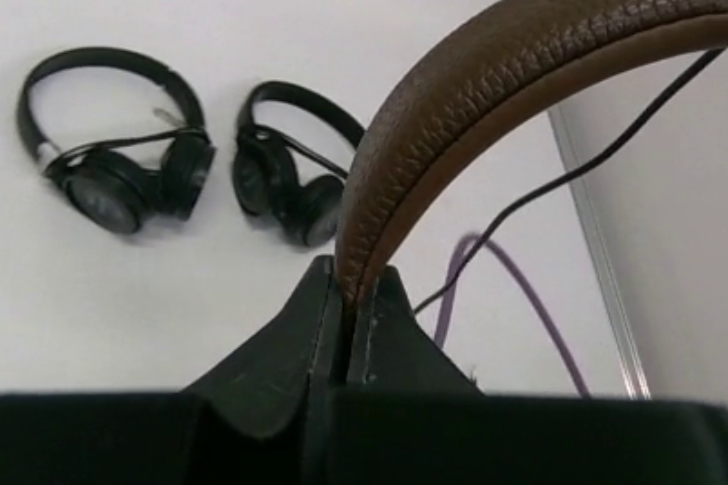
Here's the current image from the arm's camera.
Could you tell me the width of the black headset at x=109, y=189 (inches)? Reply in plain English. 6.7 inches
From the camera, how far is the black headset at x=109, y=189 (inches)? Reply in plain English. The depth is 20.2 inches.
The brown headband — depth (inches)? Reply in plain English. 4.2 inches, roughly.
